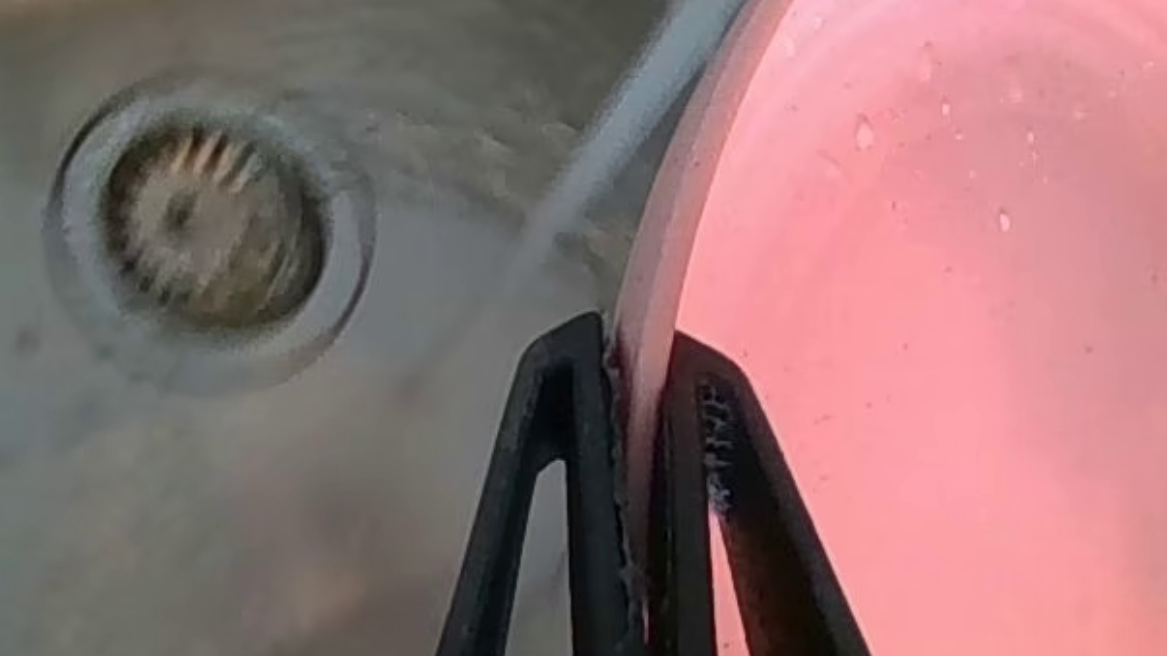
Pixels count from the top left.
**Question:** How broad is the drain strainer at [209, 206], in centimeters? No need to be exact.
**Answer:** about 12 centimeters

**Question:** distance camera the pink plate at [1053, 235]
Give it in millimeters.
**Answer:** about 190 millimeters

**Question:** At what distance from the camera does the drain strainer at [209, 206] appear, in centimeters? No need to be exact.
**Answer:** about 48 centimeters

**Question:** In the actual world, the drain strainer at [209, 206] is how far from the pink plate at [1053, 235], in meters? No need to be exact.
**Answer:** about 0.35 meters

